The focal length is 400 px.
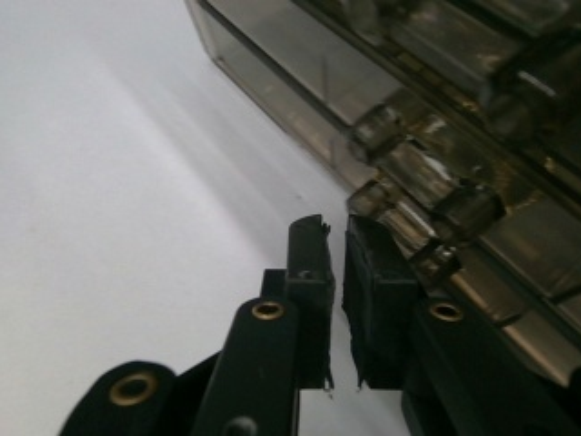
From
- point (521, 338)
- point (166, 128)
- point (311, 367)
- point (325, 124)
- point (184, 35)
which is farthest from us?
point (184, 35)

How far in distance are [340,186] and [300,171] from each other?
16 millimetres

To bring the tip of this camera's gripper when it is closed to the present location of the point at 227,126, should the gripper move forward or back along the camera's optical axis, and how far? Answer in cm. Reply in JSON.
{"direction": "forward", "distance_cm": 4.7}

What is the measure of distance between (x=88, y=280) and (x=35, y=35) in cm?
14.4

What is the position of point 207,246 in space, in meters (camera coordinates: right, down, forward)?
(-0.029, 0.010, 0.140)

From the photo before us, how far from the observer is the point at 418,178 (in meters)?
0.083

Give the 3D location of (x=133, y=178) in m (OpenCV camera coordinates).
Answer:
(-0.062, -0.015, 0.156)

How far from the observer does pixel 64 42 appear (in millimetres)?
196

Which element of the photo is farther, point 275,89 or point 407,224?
point 275,89

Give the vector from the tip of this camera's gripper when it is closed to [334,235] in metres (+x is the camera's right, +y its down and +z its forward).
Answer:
(0.005, -0.001, 0.015)

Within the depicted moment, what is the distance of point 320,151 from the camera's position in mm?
140

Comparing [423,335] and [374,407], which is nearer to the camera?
[423,335]

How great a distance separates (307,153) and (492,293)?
0.080m

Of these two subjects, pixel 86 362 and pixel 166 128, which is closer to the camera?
pixel 86 362

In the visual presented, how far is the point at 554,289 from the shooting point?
0.078 meters

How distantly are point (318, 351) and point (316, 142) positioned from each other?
8.5 centimetres

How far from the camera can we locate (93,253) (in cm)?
14.6

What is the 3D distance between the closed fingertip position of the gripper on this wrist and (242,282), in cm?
3.6

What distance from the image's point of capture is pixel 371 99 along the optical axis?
0.293 ft

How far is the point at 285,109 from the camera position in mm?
140

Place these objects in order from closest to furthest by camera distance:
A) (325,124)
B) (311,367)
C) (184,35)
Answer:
(311,367)
(325,124)
(184,35)

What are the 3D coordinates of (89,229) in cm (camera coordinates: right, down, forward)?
(-7.6, 0.4, 15.0)

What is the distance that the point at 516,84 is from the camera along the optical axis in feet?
0.147

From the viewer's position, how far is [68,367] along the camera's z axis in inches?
5.10

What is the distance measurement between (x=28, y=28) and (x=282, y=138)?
0.521 ft

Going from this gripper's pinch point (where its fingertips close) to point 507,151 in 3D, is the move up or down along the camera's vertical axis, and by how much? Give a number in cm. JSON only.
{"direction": "up", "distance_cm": 1.8}

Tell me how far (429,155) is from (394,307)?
3.3 cm
